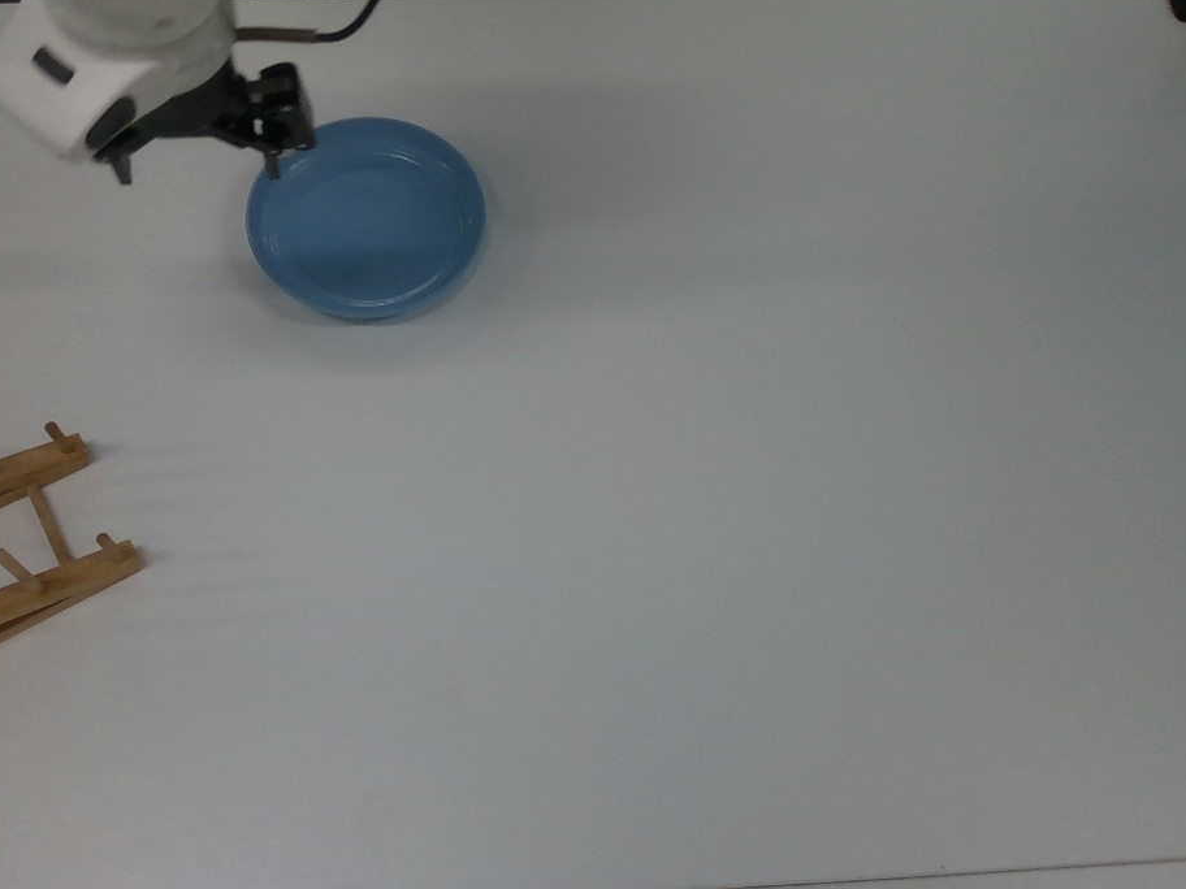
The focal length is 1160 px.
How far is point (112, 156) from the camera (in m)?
0.71
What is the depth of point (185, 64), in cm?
56.3
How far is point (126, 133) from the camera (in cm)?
67.6
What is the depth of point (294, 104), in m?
0.67
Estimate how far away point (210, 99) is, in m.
0.62
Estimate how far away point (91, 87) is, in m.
0.55
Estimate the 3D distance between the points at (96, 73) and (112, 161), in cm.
18.0
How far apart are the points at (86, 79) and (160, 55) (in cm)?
3.6
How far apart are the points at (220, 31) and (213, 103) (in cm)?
6.4
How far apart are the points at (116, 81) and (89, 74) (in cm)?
1.3
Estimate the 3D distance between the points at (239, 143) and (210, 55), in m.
0.12
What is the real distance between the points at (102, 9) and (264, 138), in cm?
19.3
